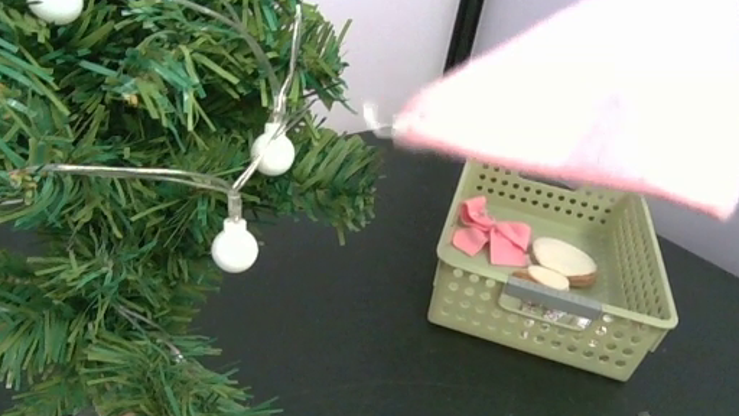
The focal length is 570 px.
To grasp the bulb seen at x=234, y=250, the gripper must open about 1.5 centimeters.
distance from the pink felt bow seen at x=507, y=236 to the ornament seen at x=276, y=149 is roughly 51.5 centimeters
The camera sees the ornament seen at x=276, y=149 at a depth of 19.7 centimeters.
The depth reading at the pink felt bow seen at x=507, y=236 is 67.2 centimeters.
